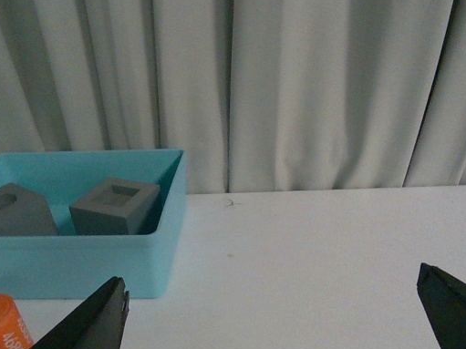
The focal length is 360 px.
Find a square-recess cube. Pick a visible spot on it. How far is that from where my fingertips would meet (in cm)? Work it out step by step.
Where the fingertips would meet: at (256, 280), depth ≈ 10.0 cm
Square-recess cube: at (119, 207), depth ≈ 47.8 cm
Ahead = object depth − fingertip depth = 47.8 − 10.0 = 37.8 cm
Right of the fingertips ≈ -15.1 cm
Down from the fingertips ≈ -1.1 cm
Total distance = √(ahead² + right² + down²) = √(37.8² + (-15.1)² + (-1.1)²) = 40.7 cm
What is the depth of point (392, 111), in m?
0.591
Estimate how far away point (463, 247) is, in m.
0.528
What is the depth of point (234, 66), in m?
0.534
